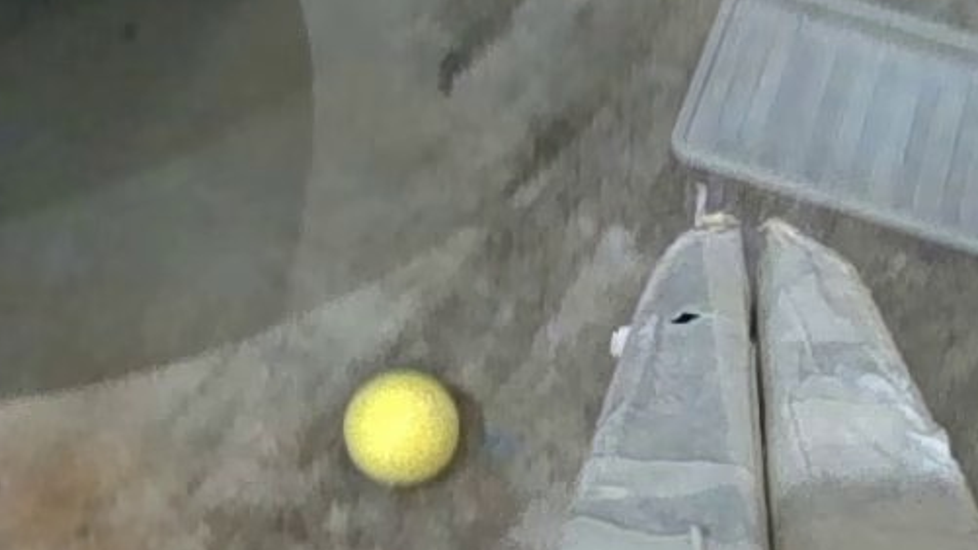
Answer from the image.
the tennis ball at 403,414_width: 6.5 cm
